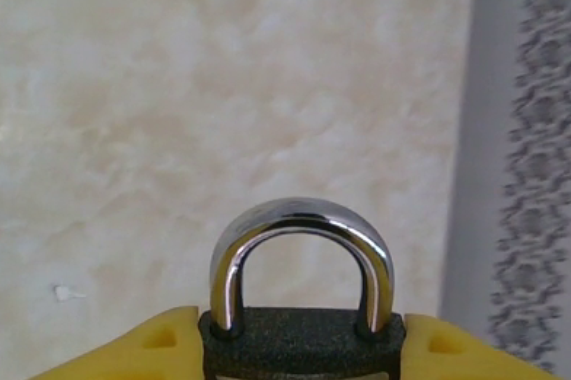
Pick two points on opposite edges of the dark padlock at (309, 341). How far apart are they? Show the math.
Real span ≈ 2.9 cm
Endpoints: (203, 341), (402, 341)
Apparent span = 402 - 203 = 199 px
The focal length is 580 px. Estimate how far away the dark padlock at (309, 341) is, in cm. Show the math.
Distance = focal length · real span / apparent span = 580 · 2.9 / 199 = 8.5 cm
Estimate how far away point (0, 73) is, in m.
0.210
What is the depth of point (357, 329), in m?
0.087
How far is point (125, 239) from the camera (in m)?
0.264
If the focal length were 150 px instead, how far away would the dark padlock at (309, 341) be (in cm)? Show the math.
Distance = focal length · real span / apparent span = 150 · 2.9 / 199 = 2.2 cm
